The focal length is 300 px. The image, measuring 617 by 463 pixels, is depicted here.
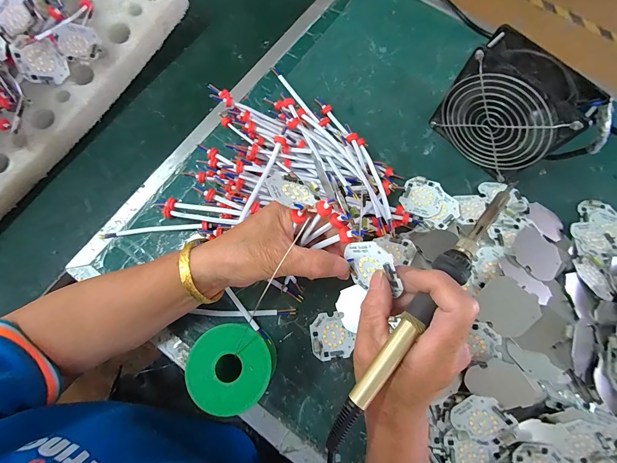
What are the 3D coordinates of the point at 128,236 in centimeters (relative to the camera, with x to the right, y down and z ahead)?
(-20.7, 0.5, 34.2)

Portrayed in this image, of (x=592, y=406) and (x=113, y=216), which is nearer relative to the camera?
(x=592, y=406)

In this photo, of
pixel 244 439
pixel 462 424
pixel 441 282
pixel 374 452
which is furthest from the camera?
pixel 244 439

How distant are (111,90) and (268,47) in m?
0.213

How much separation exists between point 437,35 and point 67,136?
0.499 metres

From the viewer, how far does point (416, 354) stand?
18.2 centimetres

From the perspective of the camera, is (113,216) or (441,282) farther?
(113,216)

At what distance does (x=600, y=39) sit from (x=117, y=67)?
6.440 feet

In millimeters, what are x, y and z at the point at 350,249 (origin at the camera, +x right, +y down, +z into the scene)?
(33, 14, 239)

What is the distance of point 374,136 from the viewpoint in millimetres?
382

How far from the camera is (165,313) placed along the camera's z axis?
266mm

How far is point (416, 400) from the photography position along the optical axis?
0.193 meters

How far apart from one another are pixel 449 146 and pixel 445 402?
290 millimetres

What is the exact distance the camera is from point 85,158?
0.375 m

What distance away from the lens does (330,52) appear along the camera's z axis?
0.416 metres

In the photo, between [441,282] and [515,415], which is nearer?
[441,282]

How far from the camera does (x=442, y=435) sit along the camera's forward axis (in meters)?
0.285

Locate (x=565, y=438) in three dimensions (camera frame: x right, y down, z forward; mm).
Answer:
(226, 182, 263)

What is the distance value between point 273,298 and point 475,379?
207 mm

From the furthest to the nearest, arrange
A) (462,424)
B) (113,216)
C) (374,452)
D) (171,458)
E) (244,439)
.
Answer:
1. (244,439)
2. (113,216)
3. (462,424)
4. (171,458)
5. (374,452)

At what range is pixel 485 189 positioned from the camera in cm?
35.3

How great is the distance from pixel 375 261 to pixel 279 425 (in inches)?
7.79

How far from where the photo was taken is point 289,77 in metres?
0.405
